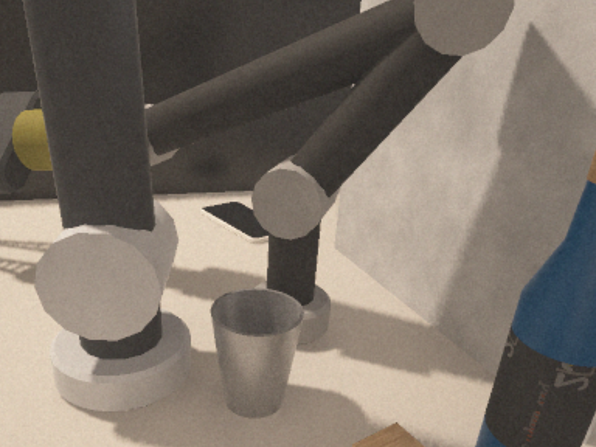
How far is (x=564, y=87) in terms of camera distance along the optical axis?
386mm

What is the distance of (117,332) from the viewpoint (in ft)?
1.194

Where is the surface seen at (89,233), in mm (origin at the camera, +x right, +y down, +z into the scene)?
(-140, 7, 335)

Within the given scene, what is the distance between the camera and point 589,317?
283mm

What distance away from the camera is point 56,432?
0.358m

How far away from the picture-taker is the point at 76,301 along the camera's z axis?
35.2cm

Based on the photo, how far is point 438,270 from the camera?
0.522 meters

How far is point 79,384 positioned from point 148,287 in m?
0.098

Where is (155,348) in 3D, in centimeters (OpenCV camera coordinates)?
(-11.7, 10.3, 40.7)

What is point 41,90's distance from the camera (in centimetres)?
32.5

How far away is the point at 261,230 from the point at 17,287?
12.75 inches

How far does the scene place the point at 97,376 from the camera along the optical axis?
0.369 metres

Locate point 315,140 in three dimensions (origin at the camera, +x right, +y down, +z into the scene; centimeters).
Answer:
(1.4, -6.8, 43.1)

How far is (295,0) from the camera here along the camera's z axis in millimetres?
840
